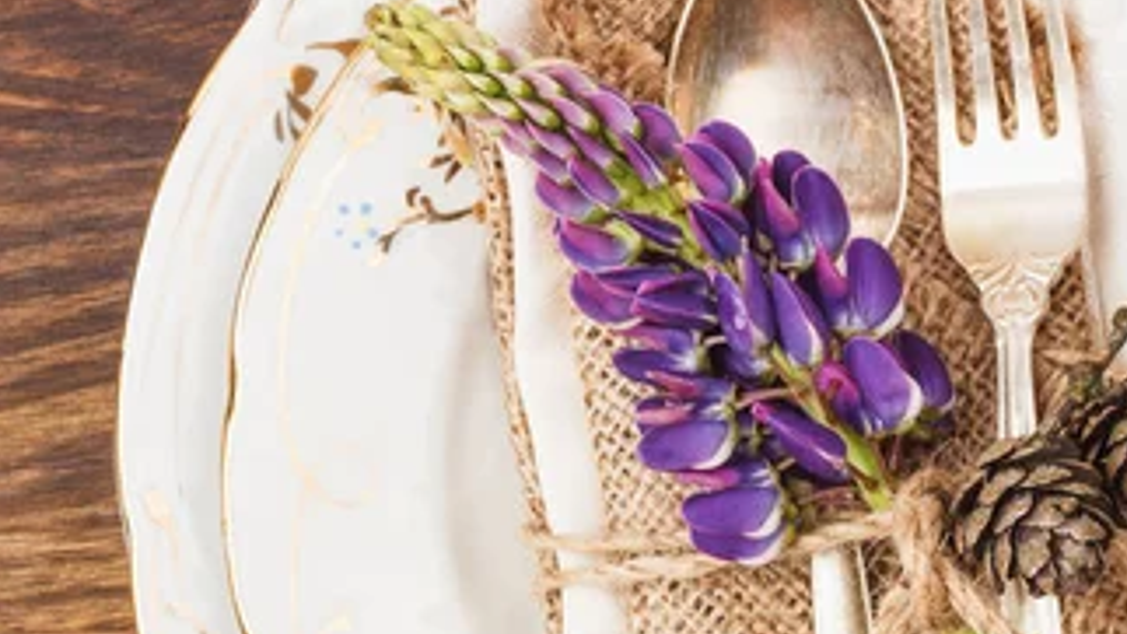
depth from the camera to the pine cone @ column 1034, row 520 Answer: 37.1 centimeters
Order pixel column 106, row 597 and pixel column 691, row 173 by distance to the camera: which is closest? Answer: Pixel column 691, row 173
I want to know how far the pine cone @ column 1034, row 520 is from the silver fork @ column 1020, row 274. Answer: 5.9 centimeters
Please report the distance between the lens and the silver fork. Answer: 41.2 centimeters
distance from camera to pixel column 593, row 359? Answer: 42.4 centimeters
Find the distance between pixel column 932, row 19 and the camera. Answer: 41.7 centimeters
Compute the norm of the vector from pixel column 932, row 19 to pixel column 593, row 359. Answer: 8.3 centimeters
